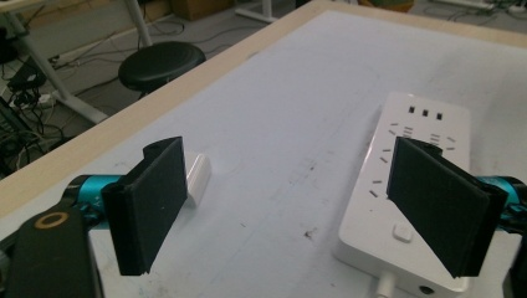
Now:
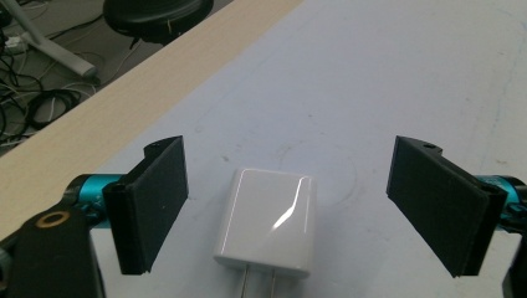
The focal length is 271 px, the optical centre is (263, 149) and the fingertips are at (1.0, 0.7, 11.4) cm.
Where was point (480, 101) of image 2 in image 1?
[331, 120]
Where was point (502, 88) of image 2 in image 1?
[348, 113]
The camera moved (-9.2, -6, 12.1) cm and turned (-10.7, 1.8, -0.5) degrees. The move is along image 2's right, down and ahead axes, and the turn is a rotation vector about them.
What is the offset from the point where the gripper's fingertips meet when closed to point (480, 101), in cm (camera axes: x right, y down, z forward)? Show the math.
Same point in image 1: (331, 120)
Lens distortion: small
Without the rotation = (331, 120) rotated by (10.7, -1.8, 0.5) degrees = (325, 68)
Disparity in x = 325 - 480 = -155 px
Pixels from centre = 325 - 263 = 62 px
Depth = (focal length × move right - pixels from centre × move ahead) / disparity = (271 × (-9.2) - 62 × 12.1) / (-155) = (-2493.2 - 750.2) / (-155) = -3243.4 / (-155) = 20.9 cm
Right of the camera ≈ 16.9 cm
Down from the camera ≈ -3.8 cm
From the fingertips = (right, down, depth) - fingertips = (16.9, -3.8, 20.9) - (1.0, 0.7, 11.4) = (15.9, -4.5, 9.5) cm
Between the fingers? no
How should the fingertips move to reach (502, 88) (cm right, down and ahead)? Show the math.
Same point in image 1: (348, 113)
Lens distortion: small
Without the rotation = (348, 113) rotated by (10.7, -1.8, 0.5) degrees = (343, 61)
Disparity in x = 343 - 502 = -159 px
Pixels from centre = 343 - 263 = 80 px
Depth = (focal length × move right - pixels from centre × move ahead) / disparity = (271 × (-9.2) - 80 × 12.1) / (-159) = (-2493.2 - 968) / (-159) = -3461.2 / (-159) = 21.8 cm
Right of the camera ≈ 19.5 cm
Down from the camera ≈ -4.9 cm
From the fingertips = (right, down, depth) - fingertips = (19.5, -4.9, 21.8) - (1.0, 0.7, 11.4) = (18.5, -5.6, 10.4) cm
Between the fingers? no
